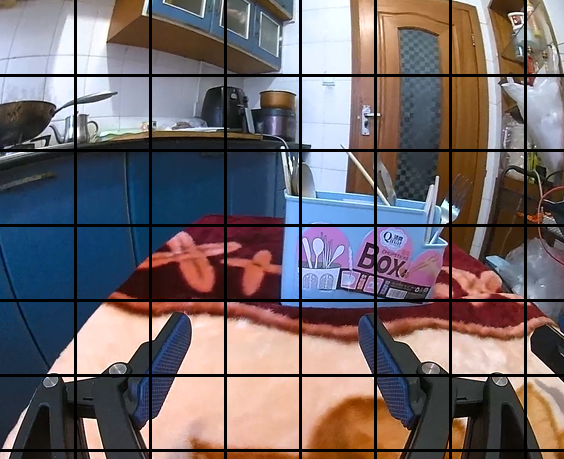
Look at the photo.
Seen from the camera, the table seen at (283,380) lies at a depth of 168 mm.
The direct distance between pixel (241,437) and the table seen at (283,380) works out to 57 mm.
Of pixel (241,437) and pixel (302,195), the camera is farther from pixel (302,195).
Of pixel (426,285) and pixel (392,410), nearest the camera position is pixel (392,410).
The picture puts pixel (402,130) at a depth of 1306 mm.
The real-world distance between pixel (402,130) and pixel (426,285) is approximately 1329 mm.
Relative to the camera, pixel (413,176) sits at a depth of 1358 mm.
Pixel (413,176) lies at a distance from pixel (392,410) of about 1529 mm.
